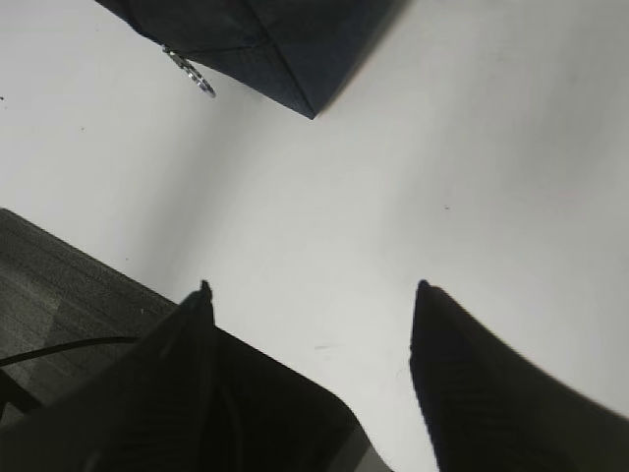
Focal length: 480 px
[INFO] the bag @ (293, 49) vertical alignment error from the tool axis, hand camera (mm; count down as positive): -48
[INFO] forward distance from the gripper tips along the tool axis to the bag @ (293, 49) (mm): 174
